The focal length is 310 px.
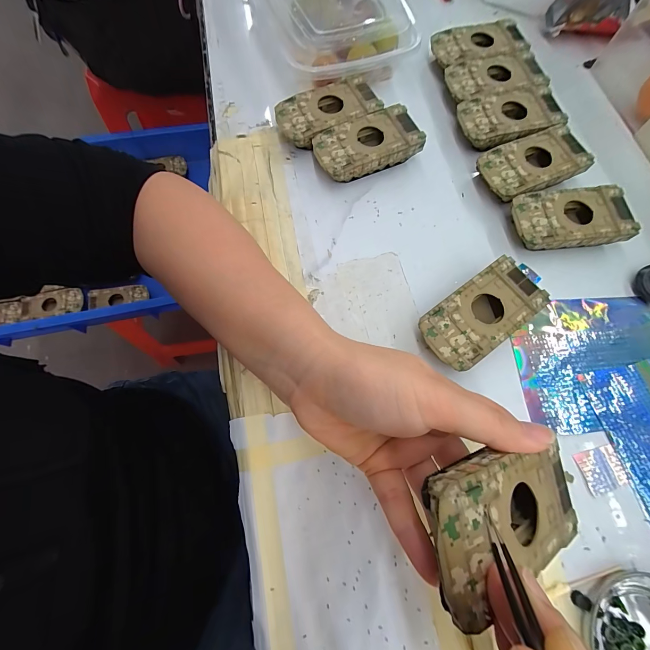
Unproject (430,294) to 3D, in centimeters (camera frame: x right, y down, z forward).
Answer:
(9.0, -2.6, 26.4)

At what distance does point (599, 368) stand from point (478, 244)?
0.445 feet

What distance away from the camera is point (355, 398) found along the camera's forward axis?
142mm

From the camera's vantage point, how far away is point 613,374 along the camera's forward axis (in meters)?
0.244

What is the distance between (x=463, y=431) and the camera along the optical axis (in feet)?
0.455

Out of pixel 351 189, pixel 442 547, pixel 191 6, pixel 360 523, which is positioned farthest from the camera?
pixel 191 6

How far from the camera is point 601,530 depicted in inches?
8.33

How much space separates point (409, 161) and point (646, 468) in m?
0.313

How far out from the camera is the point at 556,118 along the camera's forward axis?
295 mm

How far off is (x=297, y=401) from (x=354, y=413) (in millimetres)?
36

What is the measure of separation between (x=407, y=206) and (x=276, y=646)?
1.107ft

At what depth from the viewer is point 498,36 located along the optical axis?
0.330m

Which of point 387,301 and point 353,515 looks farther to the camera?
point 387,301

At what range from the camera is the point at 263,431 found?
22.3 cm

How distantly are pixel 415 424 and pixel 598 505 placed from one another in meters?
0.189

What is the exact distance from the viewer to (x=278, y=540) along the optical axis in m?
0.203

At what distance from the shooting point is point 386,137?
0.284 m

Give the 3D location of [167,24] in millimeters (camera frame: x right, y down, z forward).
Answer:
(-309, -589, 609)

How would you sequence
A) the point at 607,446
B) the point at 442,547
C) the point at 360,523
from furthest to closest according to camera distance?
the point at 607,446 → the point at 360,523 → the point at 442,547

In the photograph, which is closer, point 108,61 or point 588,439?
point 588,439

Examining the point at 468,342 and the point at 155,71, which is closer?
the point at 468,342

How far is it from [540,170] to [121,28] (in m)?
0.810

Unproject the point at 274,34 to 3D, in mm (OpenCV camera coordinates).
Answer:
(-54, -311, 333)
